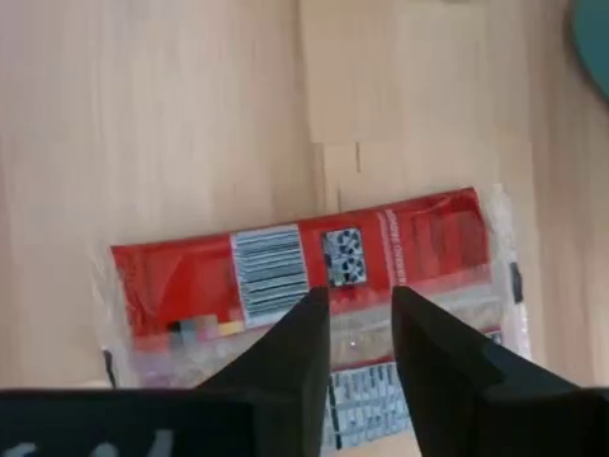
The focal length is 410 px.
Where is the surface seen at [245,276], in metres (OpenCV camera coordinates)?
(-0.024, 0.020, 0.170)

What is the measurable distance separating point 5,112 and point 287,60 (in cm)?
11.6

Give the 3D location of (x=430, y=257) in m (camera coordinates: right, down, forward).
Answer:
(0.059, 0.013, 0.187)

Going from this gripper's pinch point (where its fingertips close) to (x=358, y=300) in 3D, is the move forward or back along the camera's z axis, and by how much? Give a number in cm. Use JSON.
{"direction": "forward", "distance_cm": 7.1}

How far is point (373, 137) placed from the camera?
0.19 meters

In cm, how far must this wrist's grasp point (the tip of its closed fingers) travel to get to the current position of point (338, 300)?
7.0

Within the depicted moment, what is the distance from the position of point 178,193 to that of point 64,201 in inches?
1.75

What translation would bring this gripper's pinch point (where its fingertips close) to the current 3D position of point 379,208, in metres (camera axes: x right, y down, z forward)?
(0.017, -0.028, 0.072)

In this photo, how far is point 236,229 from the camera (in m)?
0.18

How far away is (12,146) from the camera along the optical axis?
168 millimetres

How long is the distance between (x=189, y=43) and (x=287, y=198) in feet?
0.26

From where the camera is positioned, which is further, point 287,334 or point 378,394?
point 378,394

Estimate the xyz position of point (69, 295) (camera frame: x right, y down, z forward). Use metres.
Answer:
(-0.096, 0.027, 0.172)

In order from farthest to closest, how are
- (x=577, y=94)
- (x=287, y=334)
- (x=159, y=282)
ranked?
(x=577, y=94), (x=159, y=282), (x=287, y=334)

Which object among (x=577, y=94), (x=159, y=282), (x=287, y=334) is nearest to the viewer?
(x=287, y=334)

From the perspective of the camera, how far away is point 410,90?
0.20 m

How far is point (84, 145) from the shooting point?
0.17m

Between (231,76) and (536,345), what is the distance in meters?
0.20

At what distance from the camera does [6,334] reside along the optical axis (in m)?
0.17

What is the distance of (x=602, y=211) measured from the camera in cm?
20.7

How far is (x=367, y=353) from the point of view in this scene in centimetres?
18.0

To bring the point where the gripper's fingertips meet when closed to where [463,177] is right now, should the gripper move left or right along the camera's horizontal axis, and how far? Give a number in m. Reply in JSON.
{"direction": "right", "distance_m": 0.064}

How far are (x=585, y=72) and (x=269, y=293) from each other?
0.648ft

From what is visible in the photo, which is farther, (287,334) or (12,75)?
(12,75)

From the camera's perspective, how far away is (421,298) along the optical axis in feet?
0.32

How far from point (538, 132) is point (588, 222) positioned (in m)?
0.06

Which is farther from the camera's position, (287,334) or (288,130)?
(288,130)
